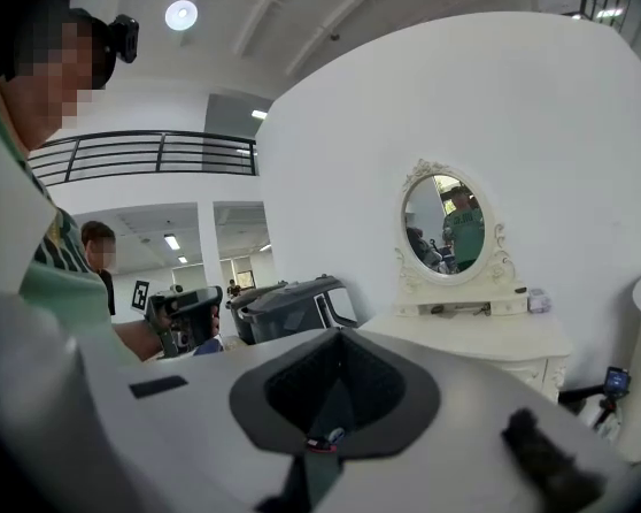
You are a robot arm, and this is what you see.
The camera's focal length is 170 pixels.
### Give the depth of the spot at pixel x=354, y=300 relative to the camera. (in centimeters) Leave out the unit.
144.2

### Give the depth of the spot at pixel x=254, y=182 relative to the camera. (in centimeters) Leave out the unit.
280.5

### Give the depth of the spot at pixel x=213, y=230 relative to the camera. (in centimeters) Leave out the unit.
229.3

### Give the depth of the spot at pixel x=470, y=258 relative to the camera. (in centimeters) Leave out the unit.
73.2

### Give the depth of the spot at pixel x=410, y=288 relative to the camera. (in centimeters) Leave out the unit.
100.6

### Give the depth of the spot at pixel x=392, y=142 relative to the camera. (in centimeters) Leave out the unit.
92.3

